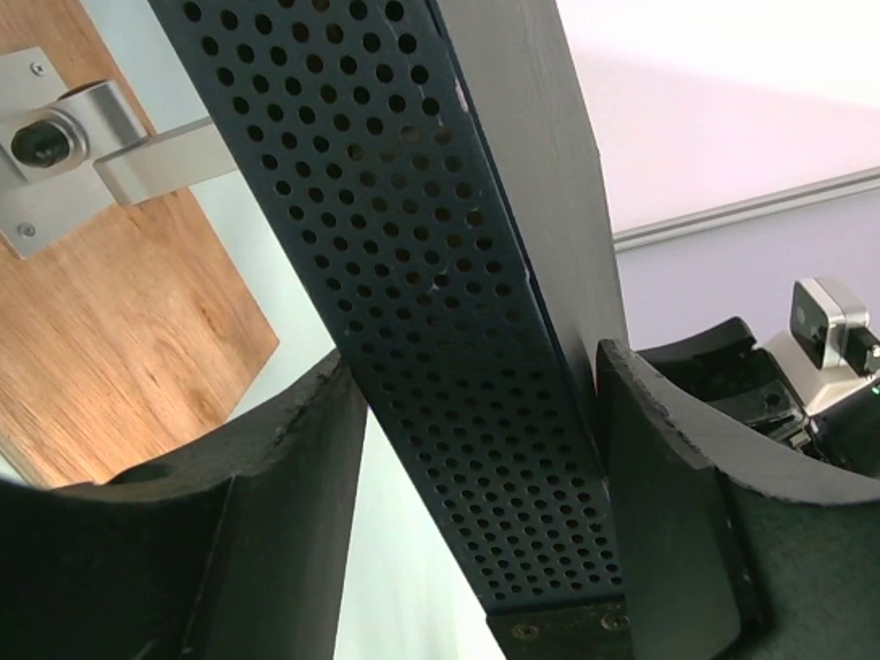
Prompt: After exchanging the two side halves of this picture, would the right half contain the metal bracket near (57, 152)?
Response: yes

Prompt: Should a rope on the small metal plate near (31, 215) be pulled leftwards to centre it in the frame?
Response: no

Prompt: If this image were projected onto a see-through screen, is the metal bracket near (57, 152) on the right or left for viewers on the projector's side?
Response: left

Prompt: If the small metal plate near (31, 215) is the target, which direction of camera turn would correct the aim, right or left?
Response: left

